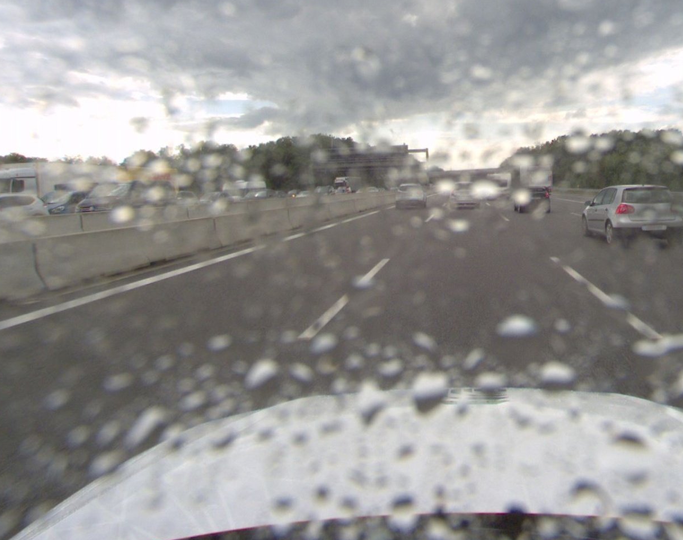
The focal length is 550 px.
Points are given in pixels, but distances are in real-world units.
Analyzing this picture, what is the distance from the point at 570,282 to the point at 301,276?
4508mm

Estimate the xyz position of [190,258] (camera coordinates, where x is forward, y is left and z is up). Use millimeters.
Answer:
(13148, 3179, 322)

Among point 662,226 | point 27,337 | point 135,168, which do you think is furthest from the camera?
point 135,168

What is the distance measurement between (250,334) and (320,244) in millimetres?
9003

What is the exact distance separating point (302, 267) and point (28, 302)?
4.14m

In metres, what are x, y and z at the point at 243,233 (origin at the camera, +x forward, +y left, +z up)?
(17.05, 2.70, 1.14)

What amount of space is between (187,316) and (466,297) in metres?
3.48

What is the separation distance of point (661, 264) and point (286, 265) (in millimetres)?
7111

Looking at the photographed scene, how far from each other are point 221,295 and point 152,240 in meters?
4.67

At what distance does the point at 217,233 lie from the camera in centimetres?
1545

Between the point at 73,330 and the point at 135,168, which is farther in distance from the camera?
the point at 135,168

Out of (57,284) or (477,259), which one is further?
(477,259)

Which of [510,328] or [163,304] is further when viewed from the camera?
[163,304]

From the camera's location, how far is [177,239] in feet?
44.5

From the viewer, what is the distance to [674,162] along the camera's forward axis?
61.3 m

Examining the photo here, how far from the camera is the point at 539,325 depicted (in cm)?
574

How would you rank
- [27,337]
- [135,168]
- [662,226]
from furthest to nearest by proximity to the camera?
[135,168], [662,226], [27,337]

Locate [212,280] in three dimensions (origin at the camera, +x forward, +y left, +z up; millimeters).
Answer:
(9769, 2005, -120)

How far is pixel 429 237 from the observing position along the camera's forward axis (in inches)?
626

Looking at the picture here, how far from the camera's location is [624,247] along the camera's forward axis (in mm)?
10898

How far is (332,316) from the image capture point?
6.83m

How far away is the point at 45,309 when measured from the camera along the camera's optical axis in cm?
810

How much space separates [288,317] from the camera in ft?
22.6
